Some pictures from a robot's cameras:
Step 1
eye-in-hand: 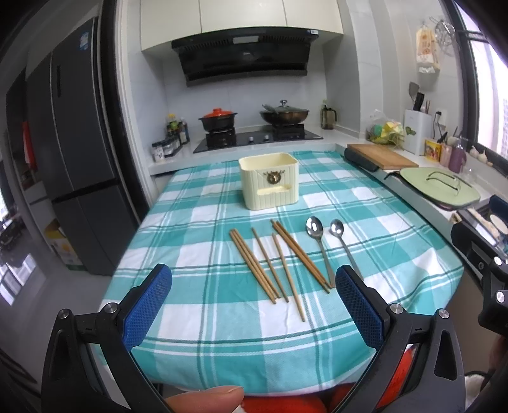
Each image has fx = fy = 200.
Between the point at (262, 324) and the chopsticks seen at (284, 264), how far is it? ~13.5 centimeters.
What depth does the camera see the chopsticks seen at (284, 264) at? ~37.5 centimeters.
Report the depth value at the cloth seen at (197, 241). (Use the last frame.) ~46.8 centimeters.
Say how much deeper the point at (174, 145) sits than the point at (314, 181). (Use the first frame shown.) ~42.3 centimeters.
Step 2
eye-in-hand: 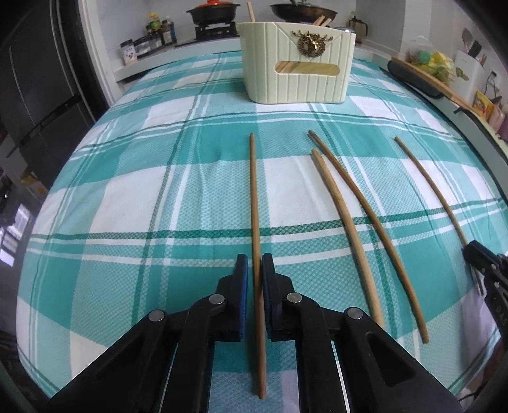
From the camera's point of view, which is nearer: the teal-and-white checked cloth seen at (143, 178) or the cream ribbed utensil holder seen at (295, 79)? The teal-and-white checked cloth.
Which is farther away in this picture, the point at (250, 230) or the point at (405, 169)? The point at (405, 169).
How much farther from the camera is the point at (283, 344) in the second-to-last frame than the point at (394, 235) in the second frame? 10.7 centimeters.
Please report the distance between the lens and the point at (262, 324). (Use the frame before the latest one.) ~27.2 centimeters.
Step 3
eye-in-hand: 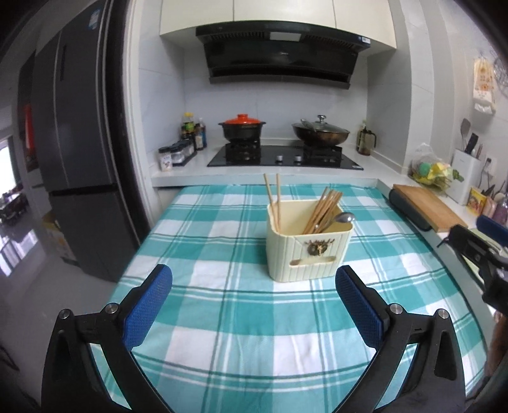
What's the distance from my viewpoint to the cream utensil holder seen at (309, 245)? ~33.3 centimeters.
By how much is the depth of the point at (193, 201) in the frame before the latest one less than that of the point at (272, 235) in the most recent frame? 19.5 centimeters.
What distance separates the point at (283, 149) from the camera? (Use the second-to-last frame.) ~19.1 centimeters.
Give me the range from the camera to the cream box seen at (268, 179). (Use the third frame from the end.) ~52.2 centimeters.
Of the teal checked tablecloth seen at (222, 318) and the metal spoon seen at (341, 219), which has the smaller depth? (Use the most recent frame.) The teal checked tablecloth.
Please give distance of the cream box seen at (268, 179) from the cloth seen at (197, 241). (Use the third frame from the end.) ~24.7 centimeters.
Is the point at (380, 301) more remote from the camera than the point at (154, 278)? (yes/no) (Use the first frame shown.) No.
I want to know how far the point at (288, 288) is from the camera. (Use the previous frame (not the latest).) ~8.7 centimeters.
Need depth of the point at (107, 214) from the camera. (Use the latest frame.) ~82.3 centimeters.
